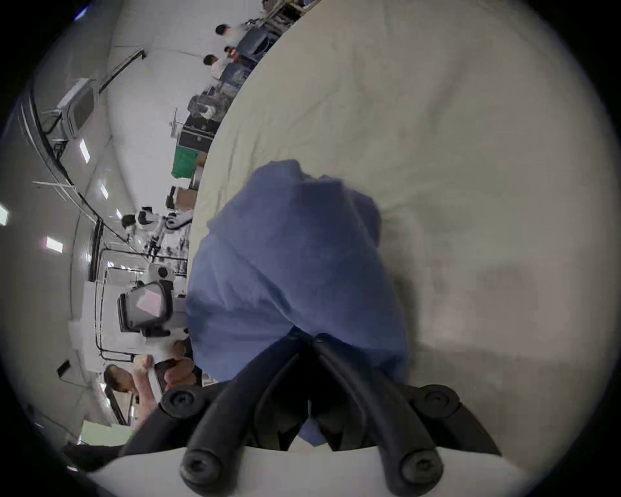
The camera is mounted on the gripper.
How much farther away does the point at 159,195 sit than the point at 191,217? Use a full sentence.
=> Behind the point at 191,217, at a greater camera distance, sits the point at 159,195, by 4.73 meters.
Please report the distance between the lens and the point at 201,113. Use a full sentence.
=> The image puts the point at 201,113 at a depth of 2.50 meters.
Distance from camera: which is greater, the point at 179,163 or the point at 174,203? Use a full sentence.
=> Of the point at 179,163 and the point at 174,203, the one with the larger depth is the point at 179,163.
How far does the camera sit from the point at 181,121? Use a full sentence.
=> The point at 181,121 sits 4.93 meters from the camera.
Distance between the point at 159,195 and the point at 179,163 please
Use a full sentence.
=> The real-world distance between the point at 159,195 and the point at 179,163 is approximately 2.01 meters.
